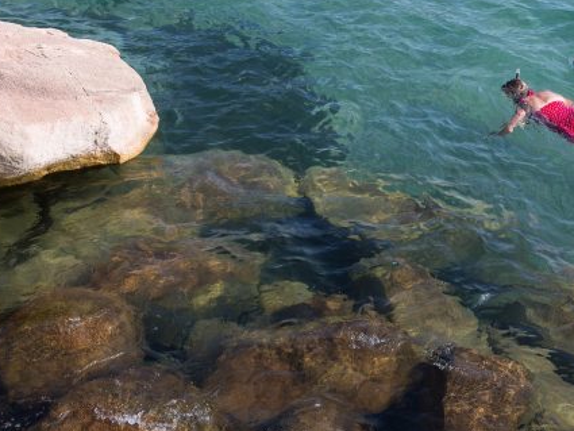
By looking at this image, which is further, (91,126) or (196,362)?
(91,126)

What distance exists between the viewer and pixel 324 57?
14783 millimetres

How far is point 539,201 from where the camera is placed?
11.4 m

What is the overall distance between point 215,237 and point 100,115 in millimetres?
2245

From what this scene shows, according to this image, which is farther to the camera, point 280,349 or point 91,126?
point 91,126

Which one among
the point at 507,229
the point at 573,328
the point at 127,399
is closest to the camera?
the point at 127,399

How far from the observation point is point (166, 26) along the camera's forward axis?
15645mm

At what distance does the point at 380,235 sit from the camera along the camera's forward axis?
10.2 meters

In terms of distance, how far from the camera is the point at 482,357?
26.2 feet

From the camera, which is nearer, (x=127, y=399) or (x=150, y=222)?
(x=127, y=399)

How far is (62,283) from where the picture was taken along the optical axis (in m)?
8.98

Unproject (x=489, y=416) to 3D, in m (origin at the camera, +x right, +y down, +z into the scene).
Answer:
(1.95, 1.94, 7.26)

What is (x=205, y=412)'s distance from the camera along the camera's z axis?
713 centimetres

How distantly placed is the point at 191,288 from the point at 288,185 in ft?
9.25

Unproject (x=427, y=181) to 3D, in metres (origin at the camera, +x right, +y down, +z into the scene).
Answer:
(2.18, -0.52, 11.80)

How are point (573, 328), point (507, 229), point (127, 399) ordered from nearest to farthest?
point (127, 399) → point (573, 328) → point (507, 229)

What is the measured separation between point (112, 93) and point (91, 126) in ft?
2.30

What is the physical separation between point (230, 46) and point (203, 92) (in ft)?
6.05

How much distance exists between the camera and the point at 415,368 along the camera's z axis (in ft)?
25.7

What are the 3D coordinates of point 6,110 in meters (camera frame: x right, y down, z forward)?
(-3.44, -1.29, 9.79)

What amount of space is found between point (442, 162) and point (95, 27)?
7.69m

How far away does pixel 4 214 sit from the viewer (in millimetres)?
10148

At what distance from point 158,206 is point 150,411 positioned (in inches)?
157
